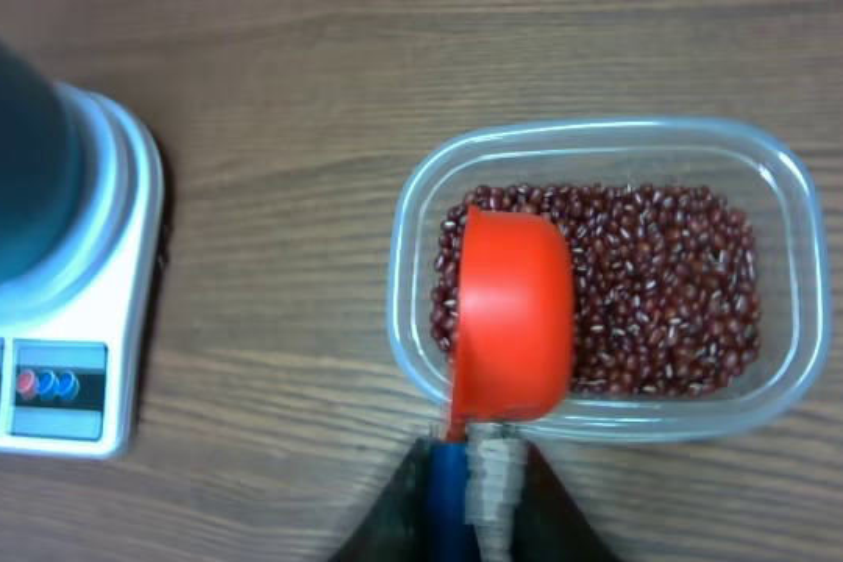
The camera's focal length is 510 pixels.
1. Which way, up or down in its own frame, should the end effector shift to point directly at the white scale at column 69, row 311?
Down
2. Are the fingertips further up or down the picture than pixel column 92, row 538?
Up
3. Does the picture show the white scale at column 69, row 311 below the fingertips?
No
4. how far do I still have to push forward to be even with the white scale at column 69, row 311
184 mm
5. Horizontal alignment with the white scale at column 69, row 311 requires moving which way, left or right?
Left
